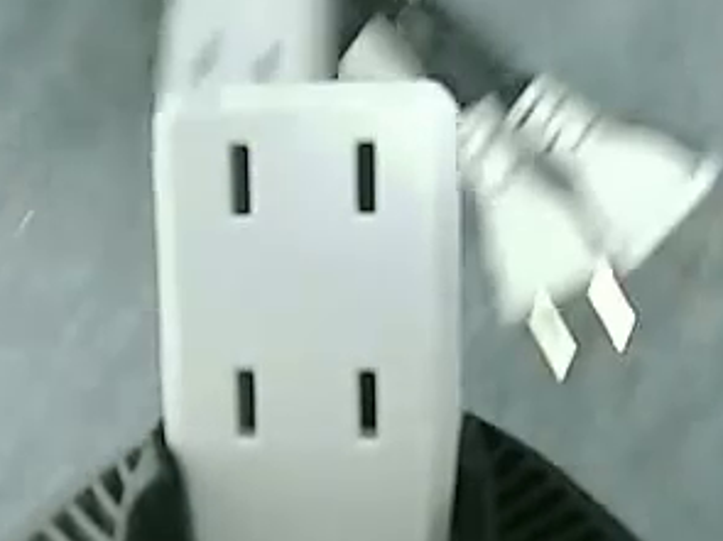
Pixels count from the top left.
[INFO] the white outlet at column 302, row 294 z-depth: 10.7 cm.
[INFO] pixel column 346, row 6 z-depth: 22.6 cm.
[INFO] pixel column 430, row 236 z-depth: 10.5 cm.
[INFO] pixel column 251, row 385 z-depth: 11.0 cm.
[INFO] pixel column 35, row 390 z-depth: 25.6 cm.
